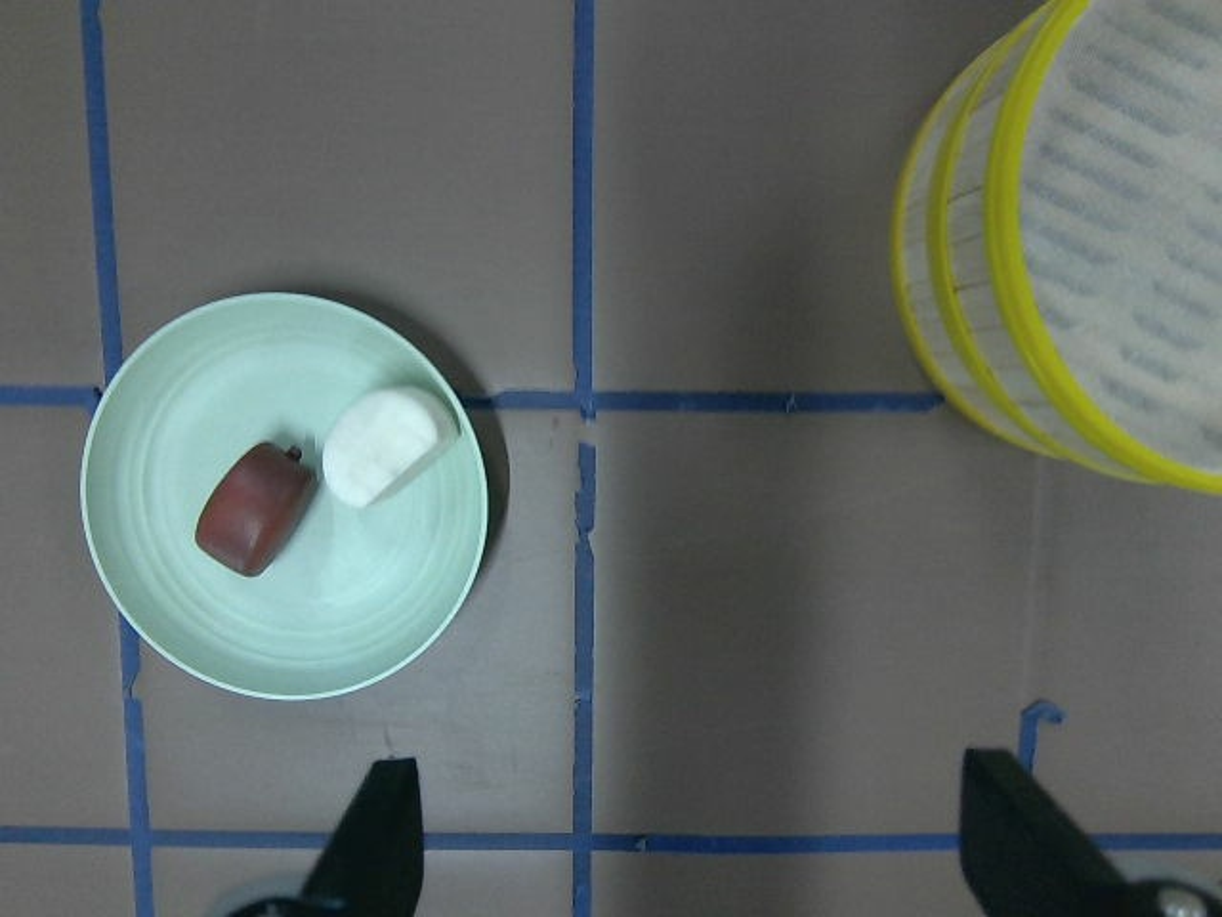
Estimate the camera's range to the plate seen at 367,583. 18.2 in.
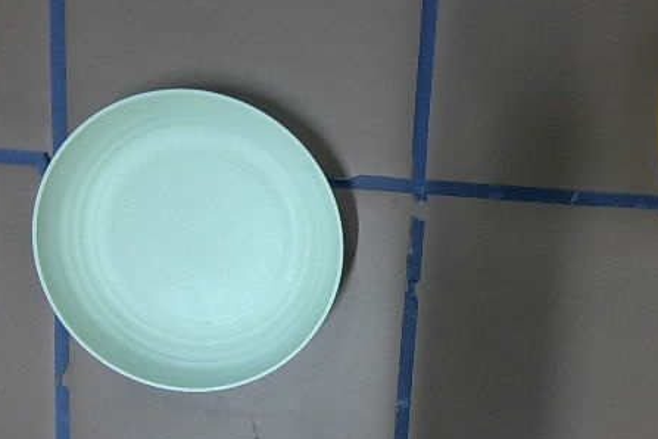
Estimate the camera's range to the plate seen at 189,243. 18.2 in.
